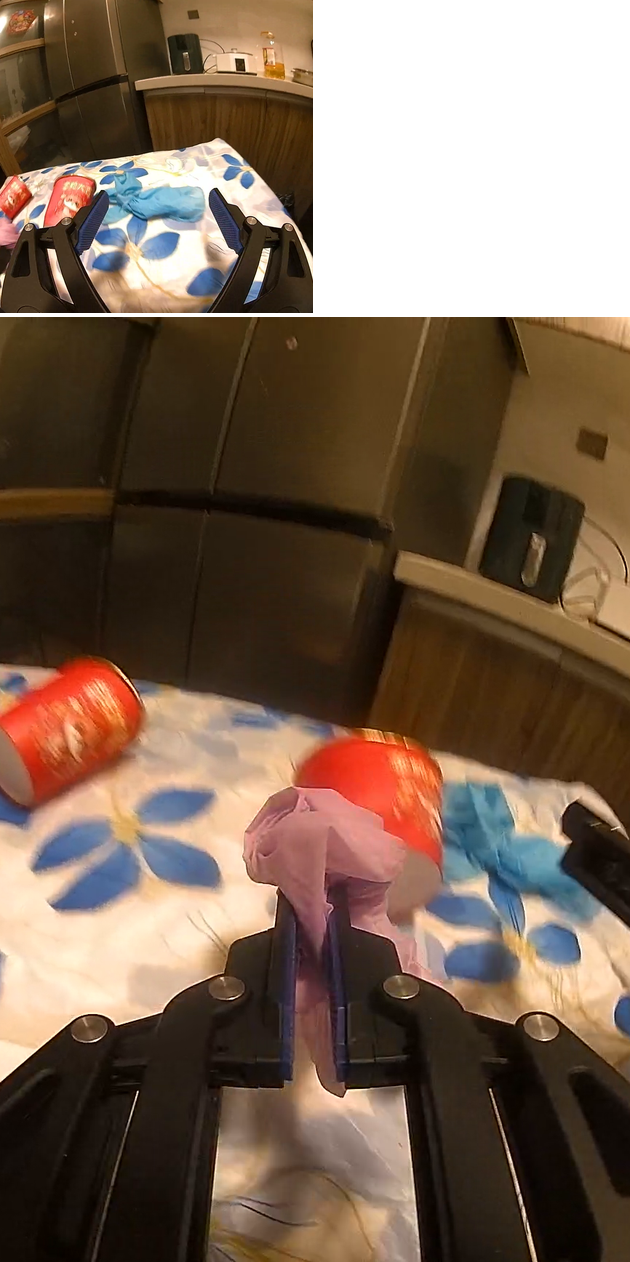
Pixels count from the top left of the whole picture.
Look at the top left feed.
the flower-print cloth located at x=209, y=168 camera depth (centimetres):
27.0
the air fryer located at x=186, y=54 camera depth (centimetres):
73.4
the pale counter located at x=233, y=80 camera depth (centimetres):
49.2
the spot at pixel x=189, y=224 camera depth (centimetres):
16.8
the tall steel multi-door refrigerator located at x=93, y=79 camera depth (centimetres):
62.7
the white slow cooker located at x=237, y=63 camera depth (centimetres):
60.3
